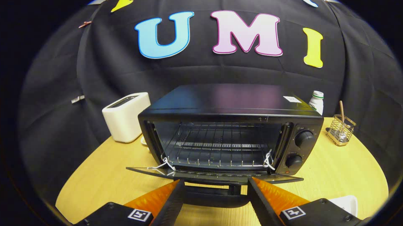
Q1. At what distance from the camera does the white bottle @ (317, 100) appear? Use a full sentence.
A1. The distance from the camera to the white bottle @ (317, 100) comes out to 12.5 inches.

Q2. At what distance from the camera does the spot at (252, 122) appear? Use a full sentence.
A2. The distance from the camera to the spot at (252, 122) comes out to 7.4 inches.

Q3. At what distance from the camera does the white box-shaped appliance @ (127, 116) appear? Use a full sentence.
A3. The distance from the camera to the white box-shaped appliance @ (127, 116) comes out to 16.7 inches.

